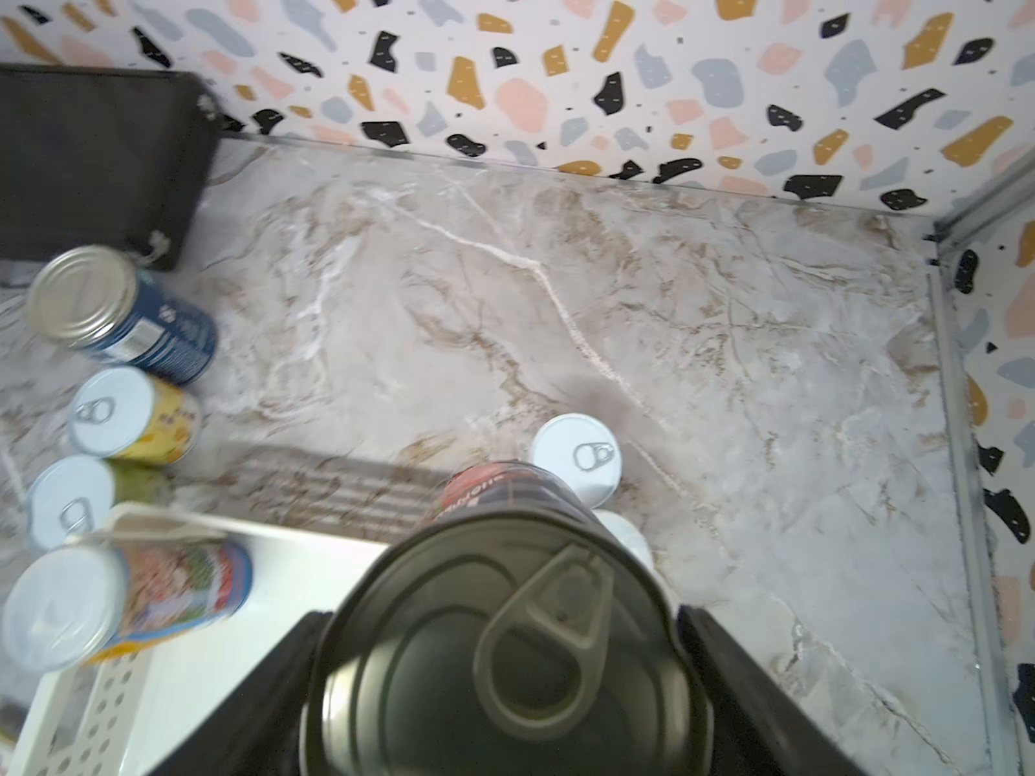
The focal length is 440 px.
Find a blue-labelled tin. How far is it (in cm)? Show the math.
Position in the image: (101, 308)
Opposite edges: (107, 361), (140, 269)
Size in the image = sqrt((140 - 107)**2 + (361 - 269)**2) = 98 px
Actual size ~ 7.6 cm
Depth = focal length * actual size / size in the image = 440 * 7.6 / 98 = 34.1 cm
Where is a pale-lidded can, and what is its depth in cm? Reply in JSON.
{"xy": [136, 418], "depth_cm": 37.3}
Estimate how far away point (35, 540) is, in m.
0.349
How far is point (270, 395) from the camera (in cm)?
44.1
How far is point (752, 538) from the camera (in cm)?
39.2
